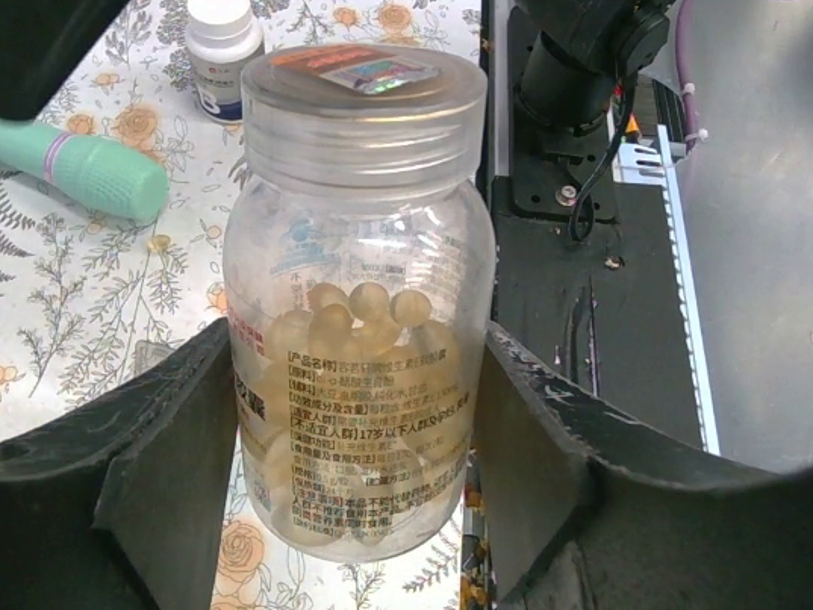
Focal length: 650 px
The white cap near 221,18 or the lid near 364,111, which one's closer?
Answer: lid
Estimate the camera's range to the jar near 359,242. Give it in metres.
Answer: 0.099
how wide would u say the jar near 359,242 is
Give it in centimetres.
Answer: 4.5
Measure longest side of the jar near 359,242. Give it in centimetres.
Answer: 9.8
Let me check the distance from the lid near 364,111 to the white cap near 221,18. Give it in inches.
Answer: 13.3
